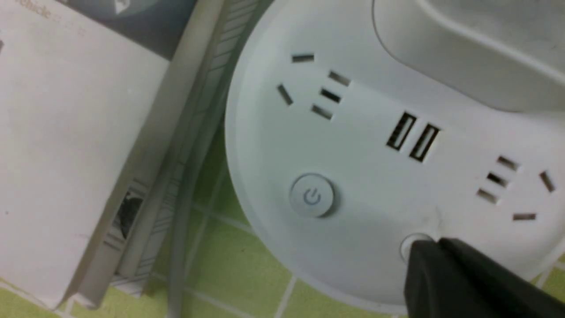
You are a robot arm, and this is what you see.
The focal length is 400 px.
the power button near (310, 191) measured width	16 mm
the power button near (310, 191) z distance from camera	147 mm
